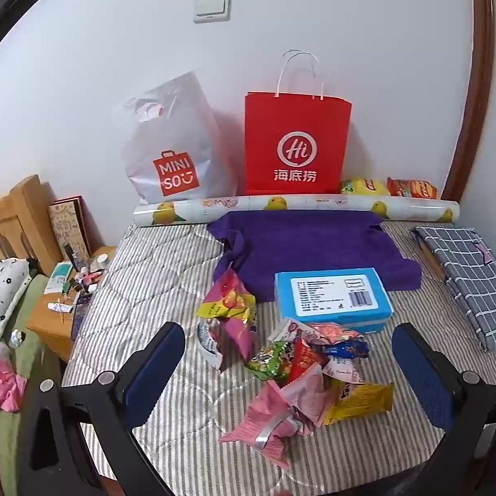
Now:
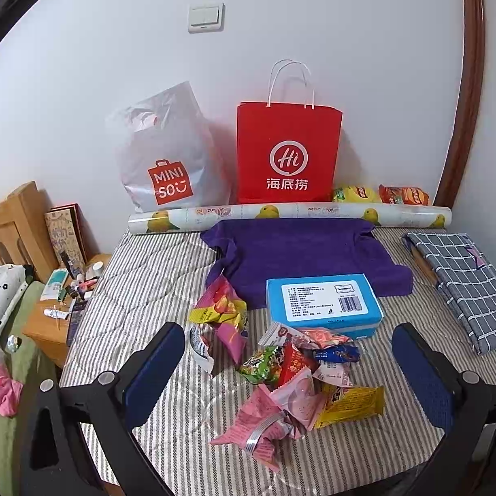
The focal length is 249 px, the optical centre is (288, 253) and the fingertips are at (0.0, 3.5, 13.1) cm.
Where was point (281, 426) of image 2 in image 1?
[290, 423]
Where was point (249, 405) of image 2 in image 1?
[258, 401]
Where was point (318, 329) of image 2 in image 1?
[328, 324]
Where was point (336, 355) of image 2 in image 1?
[346, 351]
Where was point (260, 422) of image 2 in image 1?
[270, 419]
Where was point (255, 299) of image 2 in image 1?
[264, 293]
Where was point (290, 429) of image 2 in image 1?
[299, 426]
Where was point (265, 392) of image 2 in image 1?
[274, 388]
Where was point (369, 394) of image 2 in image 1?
[378, 391]
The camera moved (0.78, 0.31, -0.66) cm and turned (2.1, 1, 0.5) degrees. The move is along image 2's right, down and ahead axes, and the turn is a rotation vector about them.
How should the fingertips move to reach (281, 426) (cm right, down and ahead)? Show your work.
Match in image 1: (290, 423)
Lens distortion: too large to triangulate
Depth by eye ≈ 21.4 cm
Right of the camera ≈ -0.8 cm
Down from the camera ≈ 18.0 cm
Offset = (right, down, depth) - fingertips = (-0.8, 18.0, 21.4) - (0.0, 3.5, 13.1) = (-0.8, 14.5, 8.3) cm
Between the fingers? no
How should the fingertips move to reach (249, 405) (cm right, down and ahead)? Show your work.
Match in image 1: (258, 401)
Lens distortion: too large to triangulate
Depth by eye ≈ 24.0 cm
Right of the camera ≈ -4.4 cm
Down from the camera ≈ 17.0 cm
Offset = (right, down, depth) - fingertips = (-4.4, 17.0, 24.0) - (0.0, 3.5, 13.1) = (-4.4, 13.5, 10.9) cm
Between the fingers? no
